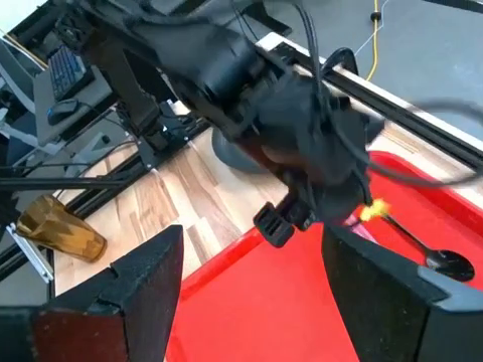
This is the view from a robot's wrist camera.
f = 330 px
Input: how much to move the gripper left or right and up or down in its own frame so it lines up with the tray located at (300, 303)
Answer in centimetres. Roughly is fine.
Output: 9 to the right; 26 down
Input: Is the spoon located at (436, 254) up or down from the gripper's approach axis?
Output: down
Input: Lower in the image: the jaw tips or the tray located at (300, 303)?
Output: The tray located at (300, 303)
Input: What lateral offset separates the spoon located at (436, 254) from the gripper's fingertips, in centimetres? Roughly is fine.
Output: 25 to the right
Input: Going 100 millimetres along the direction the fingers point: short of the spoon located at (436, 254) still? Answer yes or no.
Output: Yes
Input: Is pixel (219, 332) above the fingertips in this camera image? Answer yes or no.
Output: No
